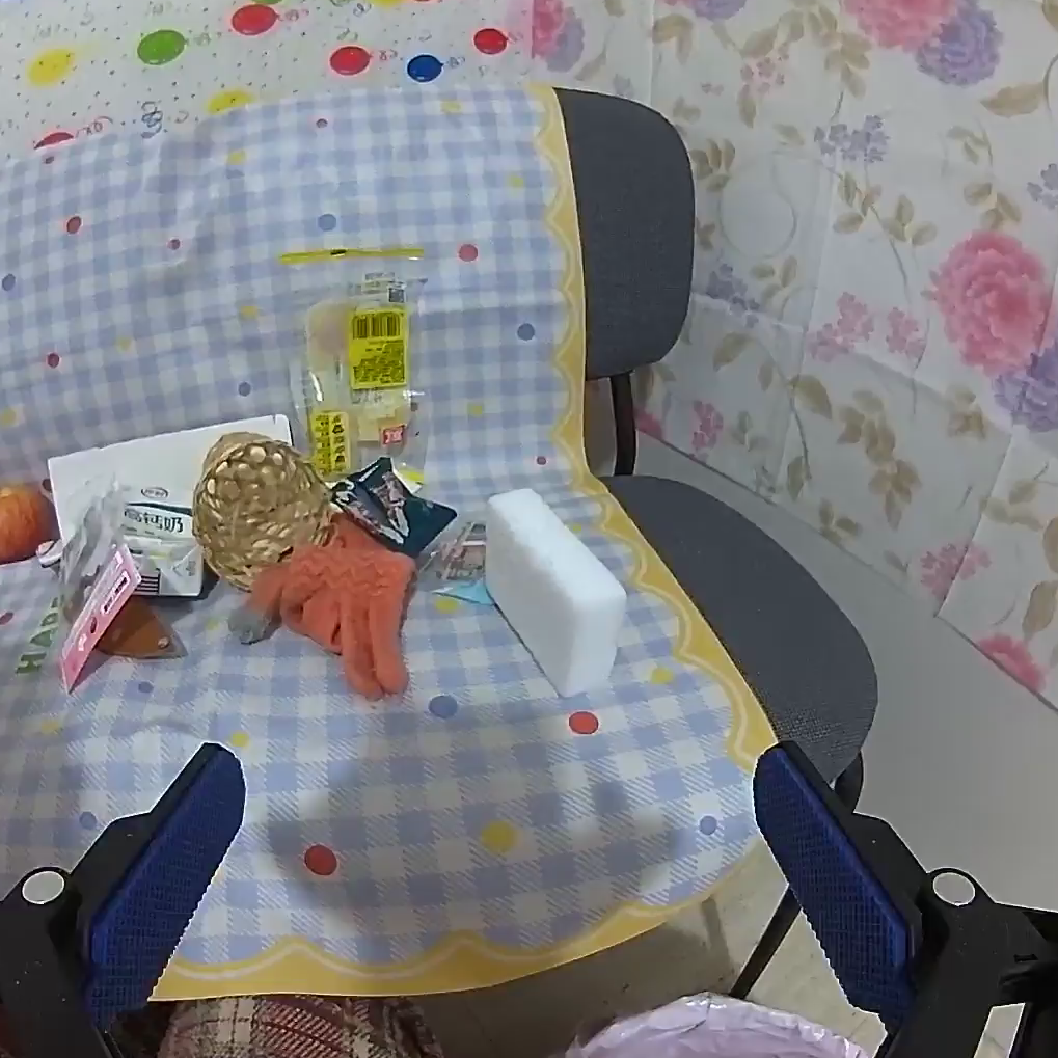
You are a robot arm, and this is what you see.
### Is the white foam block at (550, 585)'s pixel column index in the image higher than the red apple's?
Yes

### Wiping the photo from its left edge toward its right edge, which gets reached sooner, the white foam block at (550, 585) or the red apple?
The red apple

